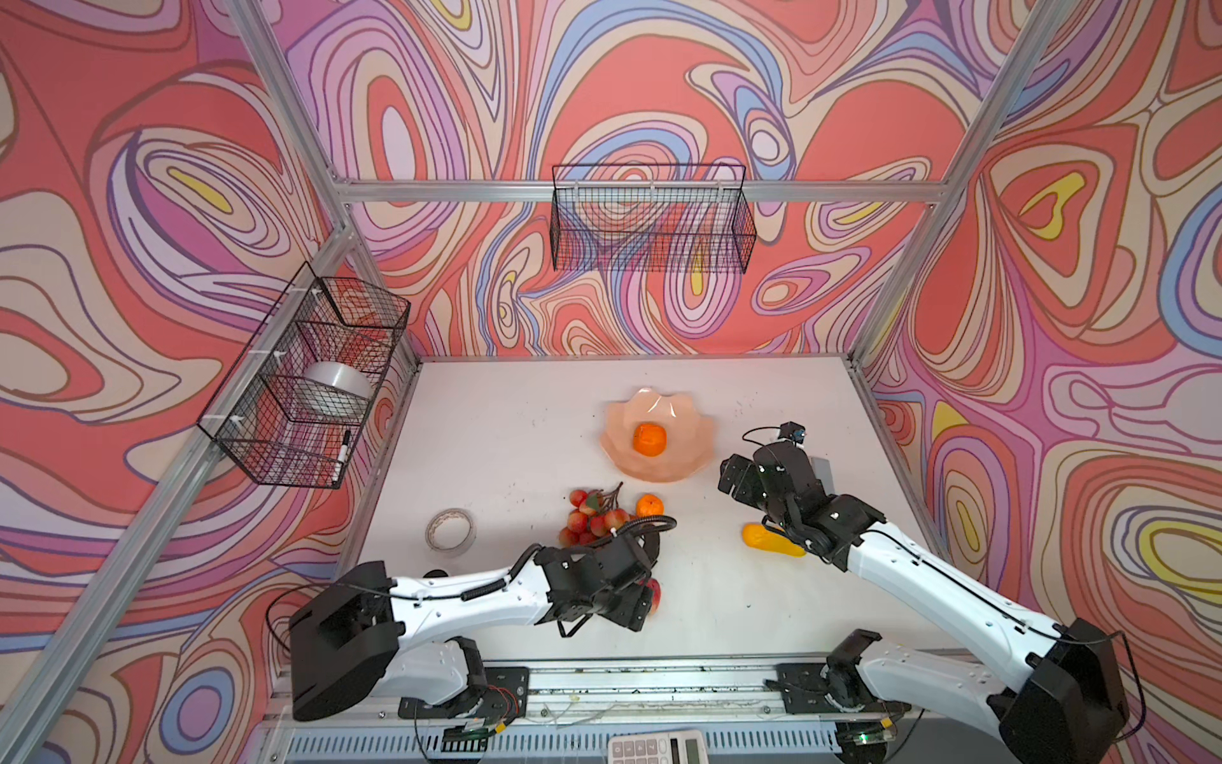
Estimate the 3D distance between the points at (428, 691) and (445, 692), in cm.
2.3
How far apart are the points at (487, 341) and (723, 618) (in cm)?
86.7
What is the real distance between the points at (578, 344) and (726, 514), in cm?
57.9
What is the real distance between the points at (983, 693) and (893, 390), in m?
0.79
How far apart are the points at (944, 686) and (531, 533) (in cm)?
67.0
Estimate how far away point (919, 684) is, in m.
0.55
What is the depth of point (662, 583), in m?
0.86
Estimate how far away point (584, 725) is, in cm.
72.1
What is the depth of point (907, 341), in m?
1.07
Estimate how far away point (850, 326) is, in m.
1.23
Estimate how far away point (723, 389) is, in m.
1.18
